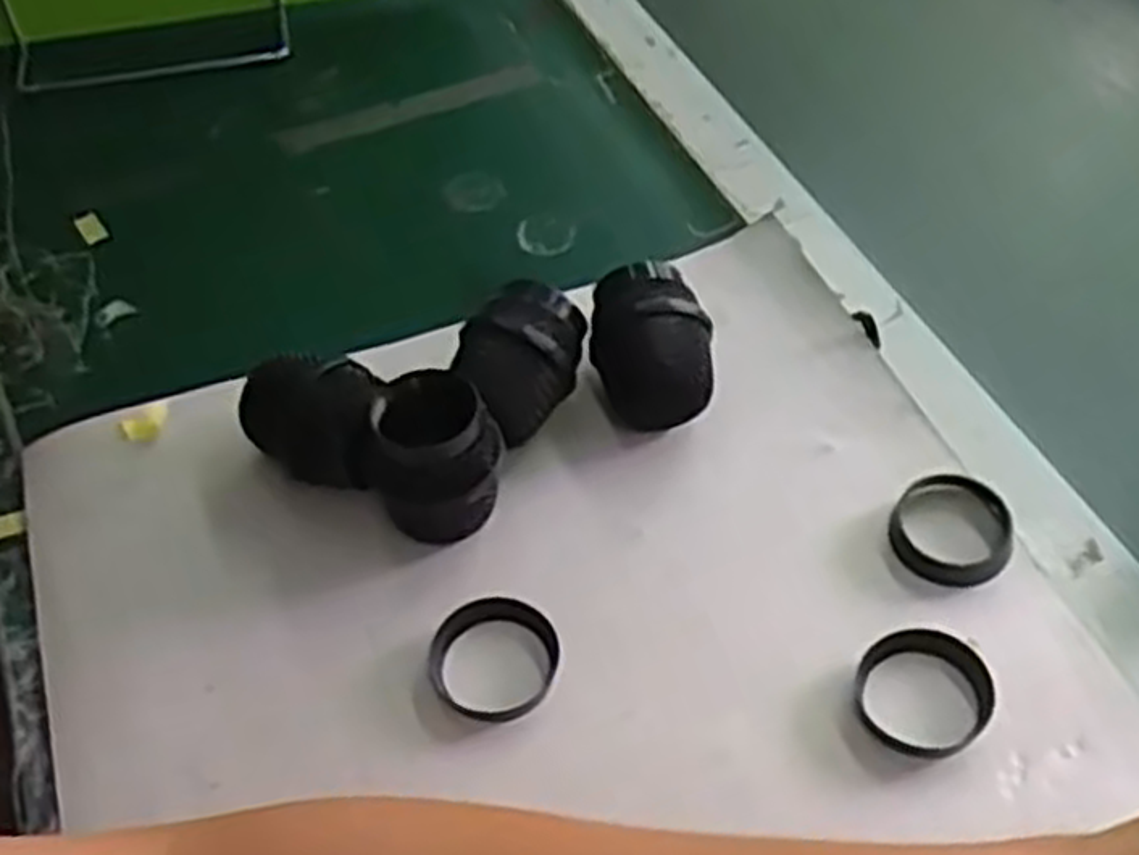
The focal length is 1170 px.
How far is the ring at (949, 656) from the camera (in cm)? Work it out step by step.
Opposite edges: (853, 693), (996, 693)
Physical size ~ 4.7 cm
Apparent size = 996 - 853 = 143 px
Depth = focal length * physical size / apparent size = 1170 * 4.7 / 143 = 38.5 cm
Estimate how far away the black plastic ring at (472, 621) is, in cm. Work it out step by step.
Opposite edges: (427, 658), (561, 658)
Physical size ~ 4.6 cm
Apparent size = 561 - 427 = 134 px
Depth = focal length * physical size / apparent size = 1170 * 4.6 / 134 = 40.2 cm
